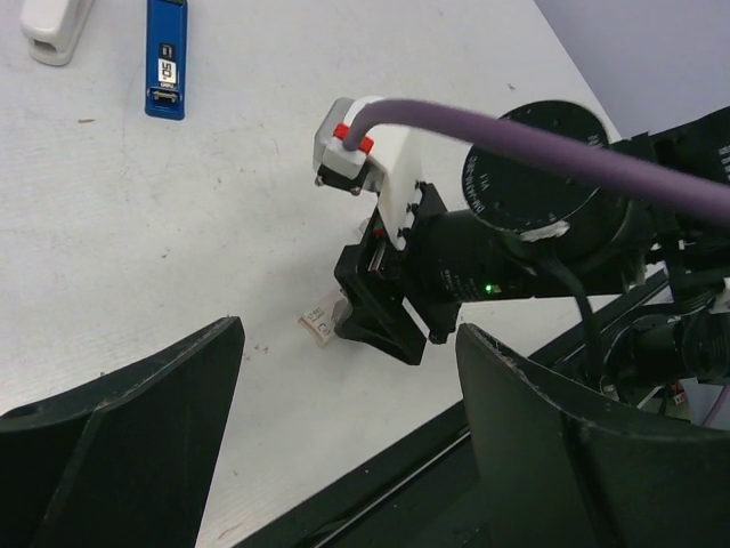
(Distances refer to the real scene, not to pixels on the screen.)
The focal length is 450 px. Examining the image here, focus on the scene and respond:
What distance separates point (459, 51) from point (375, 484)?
1.784ft

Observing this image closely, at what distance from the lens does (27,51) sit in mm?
362

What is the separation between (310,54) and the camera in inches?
19.24

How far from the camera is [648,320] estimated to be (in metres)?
0.53

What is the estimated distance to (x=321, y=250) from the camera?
40.8cm

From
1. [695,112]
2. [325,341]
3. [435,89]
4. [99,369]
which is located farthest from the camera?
[695,112]

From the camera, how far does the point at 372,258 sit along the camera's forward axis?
0.831 ft

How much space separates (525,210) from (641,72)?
27.58 inches

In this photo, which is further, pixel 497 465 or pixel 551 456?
pixel 497 465

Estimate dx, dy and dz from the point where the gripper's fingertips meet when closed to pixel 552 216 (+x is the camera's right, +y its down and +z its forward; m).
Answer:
(0.073, -0.040, 0.010)

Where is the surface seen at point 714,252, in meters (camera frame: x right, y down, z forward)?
(0.149, -0.011, 0.188)

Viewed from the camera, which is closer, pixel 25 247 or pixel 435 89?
pixel 25 247

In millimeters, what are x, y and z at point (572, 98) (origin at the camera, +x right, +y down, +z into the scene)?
(320, -276, 680)

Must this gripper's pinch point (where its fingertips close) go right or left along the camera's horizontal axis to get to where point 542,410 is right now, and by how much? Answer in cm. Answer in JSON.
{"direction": "right", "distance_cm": 3.6}

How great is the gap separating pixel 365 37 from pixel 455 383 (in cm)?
41.3

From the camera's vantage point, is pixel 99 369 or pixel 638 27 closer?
pixel 99 369

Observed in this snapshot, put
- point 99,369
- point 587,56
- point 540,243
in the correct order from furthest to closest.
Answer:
point 587,56 → point 99,369 → point 540,243

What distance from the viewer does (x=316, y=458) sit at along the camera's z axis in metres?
0.34

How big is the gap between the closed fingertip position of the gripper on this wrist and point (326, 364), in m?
0.23

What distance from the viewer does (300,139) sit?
1.452ft

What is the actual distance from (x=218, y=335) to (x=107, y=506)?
2.27 inches

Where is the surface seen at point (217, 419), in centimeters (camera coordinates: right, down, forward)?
(-4.1, 4.0, 12.6)

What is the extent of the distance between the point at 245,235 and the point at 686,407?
0.55 metres

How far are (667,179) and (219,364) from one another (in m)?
0.13

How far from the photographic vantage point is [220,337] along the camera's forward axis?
0.13 meters

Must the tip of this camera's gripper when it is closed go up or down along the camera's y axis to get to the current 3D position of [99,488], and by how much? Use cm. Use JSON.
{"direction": "down", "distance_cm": 1.7}

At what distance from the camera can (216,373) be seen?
12.5 cm
